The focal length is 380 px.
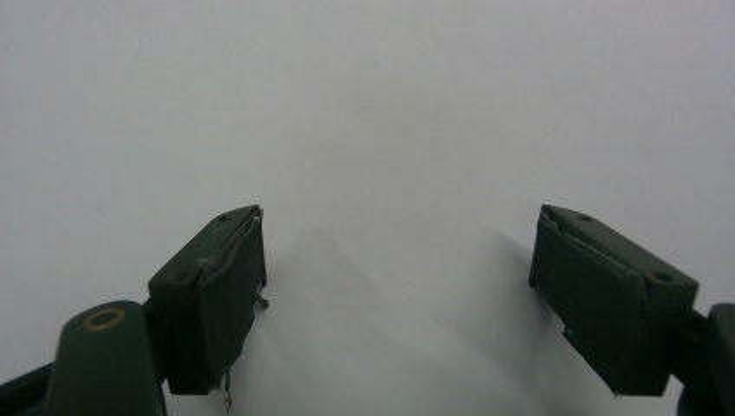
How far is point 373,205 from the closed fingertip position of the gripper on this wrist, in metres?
0.013

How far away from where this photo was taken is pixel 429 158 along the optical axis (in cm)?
12.8

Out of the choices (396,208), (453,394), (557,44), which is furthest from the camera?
(557,44)

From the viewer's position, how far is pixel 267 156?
0.420ft

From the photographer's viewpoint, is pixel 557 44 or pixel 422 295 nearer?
pixel 422 295

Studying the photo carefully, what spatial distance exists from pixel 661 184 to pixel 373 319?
0.345ft

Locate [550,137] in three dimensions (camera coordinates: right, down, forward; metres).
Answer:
(0.065, -0.025, 0.132)

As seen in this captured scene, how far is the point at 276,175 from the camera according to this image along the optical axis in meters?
0.125

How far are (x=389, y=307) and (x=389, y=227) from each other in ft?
0.080

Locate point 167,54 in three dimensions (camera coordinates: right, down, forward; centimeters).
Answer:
(-8.0, -6.3, 15.1)

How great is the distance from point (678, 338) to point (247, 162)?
119 mm

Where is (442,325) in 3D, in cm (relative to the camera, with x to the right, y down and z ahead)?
(2.1, 3.2, 10.2)

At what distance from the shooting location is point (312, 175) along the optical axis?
0.124 metres

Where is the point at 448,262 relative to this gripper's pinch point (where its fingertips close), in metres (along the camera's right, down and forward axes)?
(0.015, 0.008, -0.002)

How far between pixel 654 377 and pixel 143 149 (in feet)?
0.495

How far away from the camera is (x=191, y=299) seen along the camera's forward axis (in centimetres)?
6.1

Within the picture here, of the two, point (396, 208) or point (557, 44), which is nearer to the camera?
point (396, 208)

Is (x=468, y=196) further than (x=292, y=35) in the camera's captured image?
No

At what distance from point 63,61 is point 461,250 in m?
0.171

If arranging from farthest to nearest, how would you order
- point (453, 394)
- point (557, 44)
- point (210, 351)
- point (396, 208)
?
point (557, 44)
point (396, 208)
point (453, 394)
point (210, 351)

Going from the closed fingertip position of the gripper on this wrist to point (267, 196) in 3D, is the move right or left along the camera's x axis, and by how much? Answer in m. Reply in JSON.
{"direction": "left", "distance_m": 0.041}

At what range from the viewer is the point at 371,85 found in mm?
143

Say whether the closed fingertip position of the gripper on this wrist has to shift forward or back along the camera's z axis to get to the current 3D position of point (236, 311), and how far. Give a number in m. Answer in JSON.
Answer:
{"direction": "back", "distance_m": 0.038}

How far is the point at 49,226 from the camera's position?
0.116m

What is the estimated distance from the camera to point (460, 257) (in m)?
0.111

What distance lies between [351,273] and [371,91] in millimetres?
71

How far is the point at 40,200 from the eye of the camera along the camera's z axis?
4.75 inches
